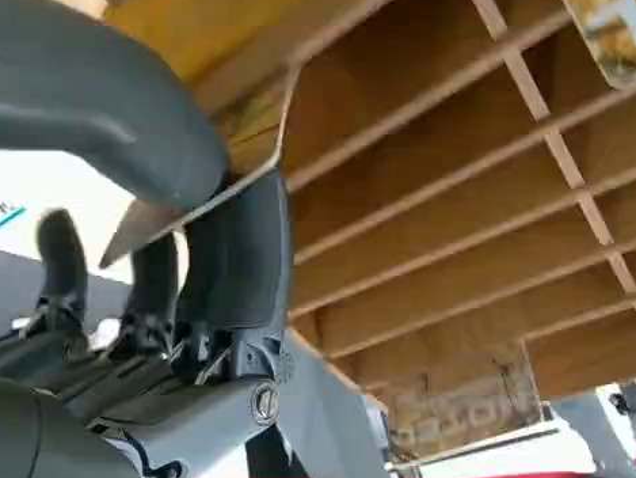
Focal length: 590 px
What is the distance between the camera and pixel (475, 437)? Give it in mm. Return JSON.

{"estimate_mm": 203}

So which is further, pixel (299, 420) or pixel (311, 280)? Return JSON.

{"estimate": "pixel (299, 420)"}

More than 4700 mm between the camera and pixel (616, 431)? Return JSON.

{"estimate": false}

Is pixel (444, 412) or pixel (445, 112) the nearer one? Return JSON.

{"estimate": "pixel (445, 112)"}

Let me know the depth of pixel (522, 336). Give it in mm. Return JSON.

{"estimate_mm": 215}

